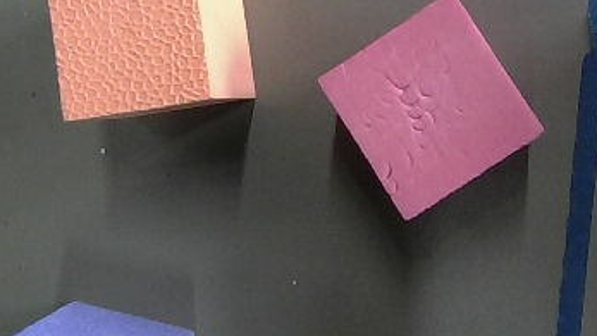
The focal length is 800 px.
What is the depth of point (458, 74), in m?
0.29
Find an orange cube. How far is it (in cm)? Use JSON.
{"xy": [150, 28], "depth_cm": 30.0}
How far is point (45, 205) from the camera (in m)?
0.37
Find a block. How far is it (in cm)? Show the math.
Location: (429, 102)
Opposite edges: (385, 35), (476, 177)
Apparent span = sqrt((476 - 385)^2 + (177 - 35)^2) = 169 px
True span: about 6.1 cm
Depth = focal length * true span / apparent span = 800 * 6.1 / 169 = 28.9 cm
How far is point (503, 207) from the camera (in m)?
0.34
